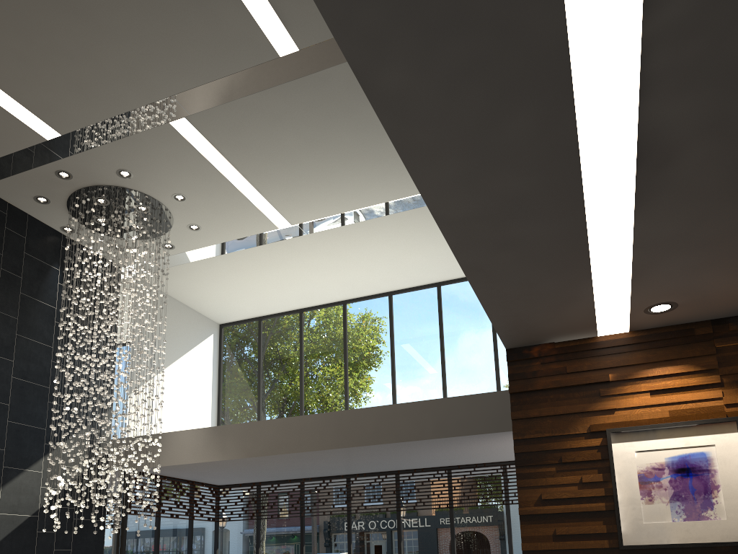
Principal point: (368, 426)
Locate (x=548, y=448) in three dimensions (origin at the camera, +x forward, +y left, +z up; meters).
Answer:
(4.17, -1.20, -0.15)

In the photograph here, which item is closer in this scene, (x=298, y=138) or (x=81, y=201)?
(x=298, y=138)

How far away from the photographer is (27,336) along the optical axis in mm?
7935

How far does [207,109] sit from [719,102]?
560cm

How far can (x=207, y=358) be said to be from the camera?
1153 centimetres

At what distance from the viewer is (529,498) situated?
4161 mm

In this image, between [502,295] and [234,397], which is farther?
[234,397]

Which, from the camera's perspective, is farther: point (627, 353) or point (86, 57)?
point (86, 57)

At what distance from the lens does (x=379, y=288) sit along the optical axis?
10.7 meters

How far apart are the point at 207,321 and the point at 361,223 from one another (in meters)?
4.32

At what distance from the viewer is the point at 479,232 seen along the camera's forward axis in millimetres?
2826

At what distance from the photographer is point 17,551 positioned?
748cm

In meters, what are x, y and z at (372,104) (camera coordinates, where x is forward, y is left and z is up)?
(2.02, -0.01, 1.04)

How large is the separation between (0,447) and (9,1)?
4.63 meters

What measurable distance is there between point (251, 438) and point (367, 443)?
5.69 ft

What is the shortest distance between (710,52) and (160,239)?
7553mm

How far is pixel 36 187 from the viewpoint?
7595mm

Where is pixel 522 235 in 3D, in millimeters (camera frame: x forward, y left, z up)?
(2862, -709, 878)

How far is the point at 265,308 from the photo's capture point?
11.3 metres

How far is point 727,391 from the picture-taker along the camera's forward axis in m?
3.85

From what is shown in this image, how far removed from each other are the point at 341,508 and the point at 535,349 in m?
6.51

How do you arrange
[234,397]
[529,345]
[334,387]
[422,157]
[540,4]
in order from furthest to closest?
[234,397] > [334,387] > [529,345] > [422,157] > [540,4]

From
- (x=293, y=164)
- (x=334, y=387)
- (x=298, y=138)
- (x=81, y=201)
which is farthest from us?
(x=334, y=387)
